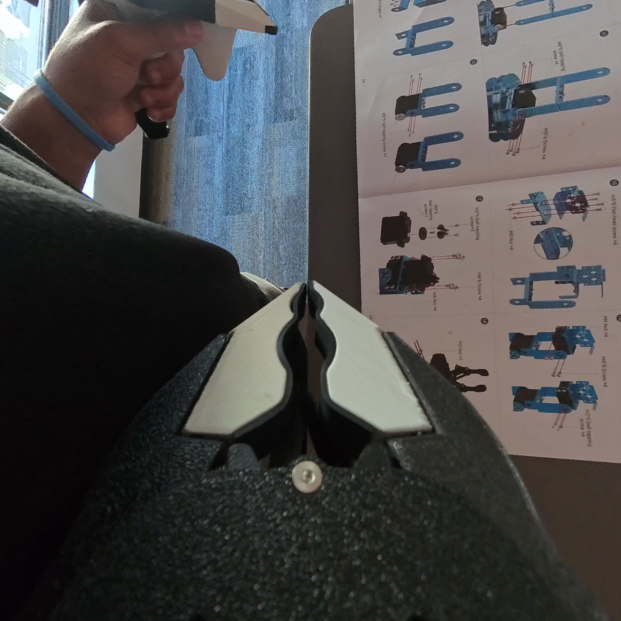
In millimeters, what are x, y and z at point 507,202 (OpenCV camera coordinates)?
(152, -83, 201)

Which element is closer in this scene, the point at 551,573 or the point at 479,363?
the point at 551,573

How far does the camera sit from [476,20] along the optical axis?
214 mm

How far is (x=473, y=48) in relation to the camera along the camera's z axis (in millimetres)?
212

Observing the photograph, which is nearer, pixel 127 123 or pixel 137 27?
pixel 137 27

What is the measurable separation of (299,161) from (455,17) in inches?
52.05

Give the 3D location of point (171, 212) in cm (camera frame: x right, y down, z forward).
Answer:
(-83.6, -58.9, 156.4)

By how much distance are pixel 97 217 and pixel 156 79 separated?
7.54 inches

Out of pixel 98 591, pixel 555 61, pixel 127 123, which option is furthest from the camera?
pixel 127 123

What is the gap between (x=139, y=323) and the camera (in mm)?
149

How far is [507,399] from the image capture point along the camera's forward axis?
198 mm

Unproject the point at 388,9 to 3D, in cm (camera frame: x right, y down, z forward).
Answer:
(7.0, -27.0, 23.4)

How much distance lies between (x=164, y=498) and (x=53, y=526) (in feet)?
0.357

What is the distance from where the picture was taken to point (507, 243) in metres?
0.200

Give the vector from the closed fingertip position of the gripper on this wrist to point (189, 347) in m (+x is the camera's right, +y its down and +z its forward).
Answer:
(-0.081, 0.040, 0.023)

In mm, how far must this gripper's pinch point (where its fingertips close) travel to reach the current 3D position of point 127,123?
281

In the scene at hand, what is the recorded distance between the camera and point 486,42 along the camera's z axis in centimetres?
21.0

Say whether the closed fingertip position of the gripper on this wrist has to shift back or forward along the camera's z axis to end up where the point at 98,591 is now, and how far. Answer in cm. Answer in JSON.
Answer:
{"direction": "back", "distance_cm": 11.4}

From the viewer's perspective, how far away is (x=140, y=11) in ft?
0.683

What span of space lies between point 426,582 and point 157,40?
0.351m

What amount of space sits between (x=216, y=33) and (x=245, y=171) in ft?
4.528

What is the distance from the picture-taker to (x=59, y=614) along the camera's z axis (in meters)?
0.037

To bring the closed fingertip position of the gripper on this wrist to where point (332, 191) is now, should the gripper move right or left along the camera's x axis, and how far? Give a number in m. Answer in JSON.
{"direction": "right", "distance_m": 0.021}

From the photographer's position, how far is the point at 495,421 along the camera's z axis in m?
0.198

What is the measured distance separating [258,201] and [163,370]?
1455mm

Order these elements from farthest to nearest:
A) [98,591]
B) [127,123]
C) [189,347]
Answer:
[127,123], [189,347], [98,591]

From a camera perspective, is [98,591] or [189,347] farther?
[189,347]
